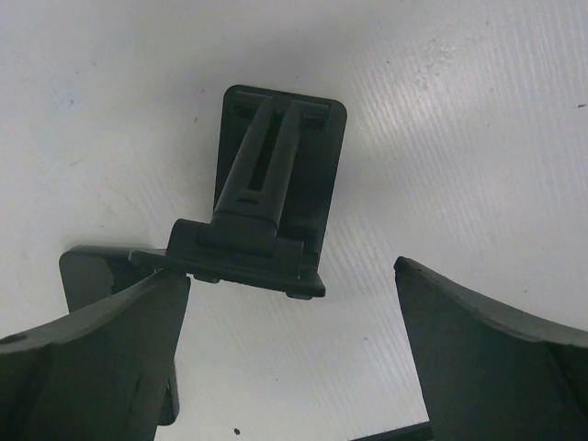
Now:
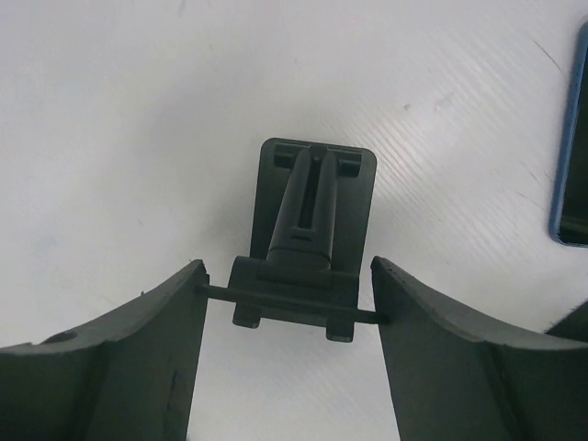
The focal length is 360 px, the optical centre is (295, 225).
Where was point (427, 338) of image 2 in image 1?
on the gripper
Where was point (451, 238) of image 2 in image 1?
[546, 268]
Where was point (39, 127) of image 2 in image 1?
out of view
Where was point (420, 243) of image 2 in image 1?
[511, 261]
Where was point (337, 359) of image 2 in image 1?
[367, 342]
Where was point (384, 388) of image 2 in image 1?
[401, 381]
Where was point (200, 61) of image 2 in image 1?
out of view
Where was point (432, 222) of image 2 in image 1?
[536, 245]
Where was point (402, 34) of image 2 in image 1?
out of view
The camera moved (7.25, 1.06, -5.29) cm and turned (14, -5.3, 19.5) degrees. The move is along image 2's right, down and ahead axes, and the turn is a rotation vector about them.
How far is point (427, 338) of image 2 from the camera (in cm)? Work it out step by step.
Same point in image 1: it moves with the camera, so can't triangulate
Estimated depth ≈ 8.8 cm
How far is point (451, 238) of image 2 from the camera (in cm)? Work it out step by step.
Same point in image 1: (546, 268)
Lens distortion: small
With the camera's turn undone = (546, 268) rotated by (-14, 5.3, -19.5) degrees = (623, 262)
Disparity in x = 623 - 451 = 172 px
Pixels from centre = 623 - 295 = 328 px
Depth = (focal length * move right - pixels from centre * move ahead) / disparity = (360 * 7.25 - 328 * (-5.29)) / 172 = (2610 - (-1735.12)) / 172 = 4345.12 / 172 = 25.3 cm
